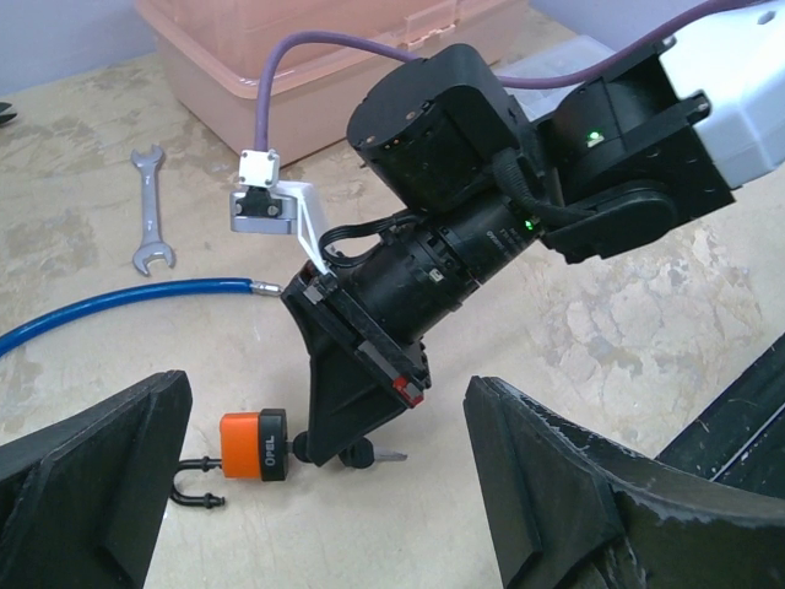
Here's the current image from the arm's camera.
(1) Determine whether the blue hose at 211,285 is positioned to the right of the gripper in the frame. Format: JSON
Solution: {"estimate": false}
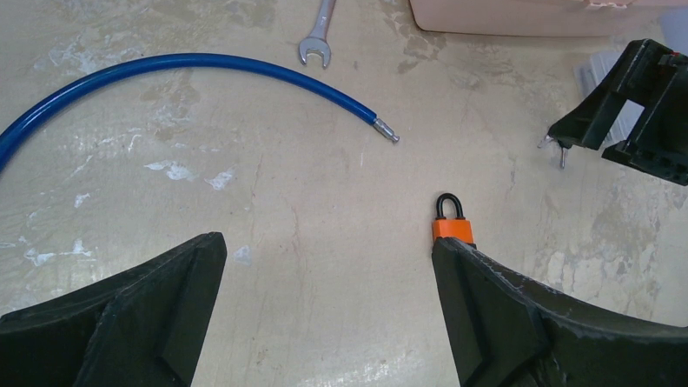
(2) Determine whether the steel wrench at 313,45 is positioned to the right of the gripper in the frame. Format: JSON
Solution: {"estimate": false}
